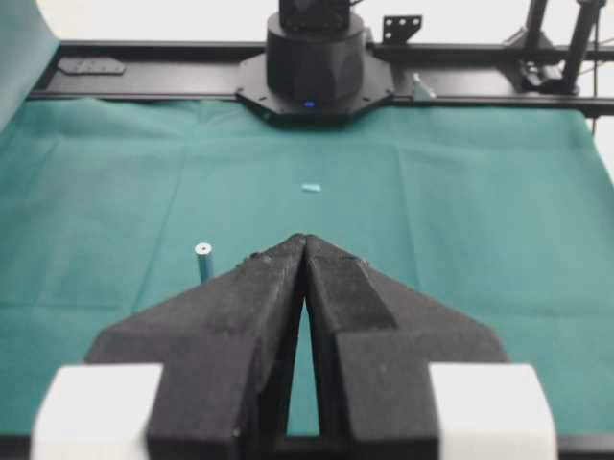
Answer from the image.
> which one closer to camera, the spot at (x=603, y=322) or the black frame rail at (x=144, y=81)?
The spot at (x=603, y=322)
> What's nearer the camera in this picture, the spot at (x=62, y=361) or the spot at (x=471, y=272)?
The spot at (x=62, y=361)
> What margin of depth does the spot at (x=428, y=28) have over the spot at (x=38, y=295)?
39.2 centimetres
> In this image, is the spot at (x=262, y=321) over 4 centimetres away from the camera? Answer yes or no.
Yes
